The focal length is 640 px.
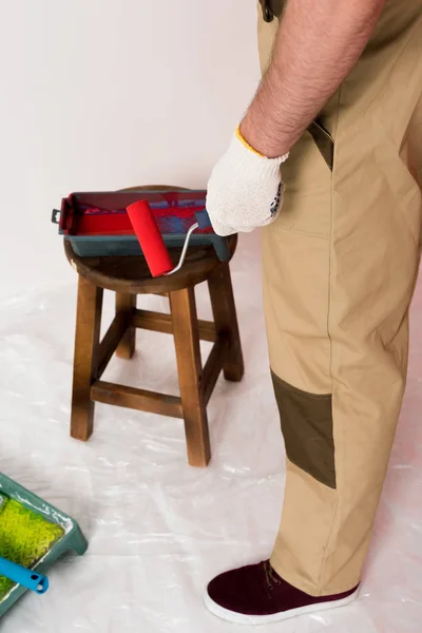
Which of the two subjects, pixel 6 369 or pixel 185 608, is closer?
pixel 185 608

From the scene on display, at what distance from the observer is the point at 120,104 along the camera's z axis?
1415 mm

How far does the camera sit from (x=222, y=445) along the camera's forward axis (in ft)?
4.29

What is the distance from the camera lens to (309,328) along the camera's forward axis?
0.79 metres

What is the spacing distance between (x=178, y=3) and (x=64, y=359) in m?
0.81

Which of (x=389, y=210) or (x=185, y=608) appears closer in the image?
(x=389, y=210)

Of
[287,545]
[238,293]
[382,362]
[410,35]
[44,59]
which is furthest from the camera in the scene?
[238,293]

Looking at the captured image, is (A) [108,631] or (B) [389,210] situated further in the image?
(A) [108,631]

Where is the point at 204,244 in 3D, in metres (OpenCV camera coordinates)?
(-0.01, -0.12, 1.09)

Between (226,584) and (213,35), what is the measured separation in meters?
1.08

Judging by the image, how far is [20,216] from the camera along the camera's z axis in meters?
1.54

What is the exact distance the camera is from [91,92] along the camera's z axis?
4.54 ft

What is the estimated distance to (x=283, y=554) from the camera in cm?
102

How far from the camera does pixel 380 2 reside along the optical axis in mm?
524

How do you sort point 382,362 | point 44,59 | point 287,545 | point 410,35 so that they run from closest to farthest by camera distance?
1. point 410,35
2. point 382,362
3. point 287,545
4. point 44,59

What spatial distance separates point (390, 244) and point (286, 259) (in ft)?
0.40

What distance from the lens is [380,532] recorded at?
1.15 m

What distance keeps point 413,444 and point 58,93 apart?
1045 mm

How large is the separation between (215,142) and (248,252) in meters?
0.32

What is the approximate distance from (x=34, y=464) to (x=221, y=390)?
425 millimetres

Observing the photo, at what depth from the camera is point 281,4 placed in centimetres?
65

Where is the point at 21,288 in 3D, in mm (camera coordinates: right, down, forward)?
(-489, -72, 1656)

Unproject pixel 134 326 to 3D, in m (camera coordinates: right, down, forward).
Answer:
(-0.17, 0.02, 1.42)
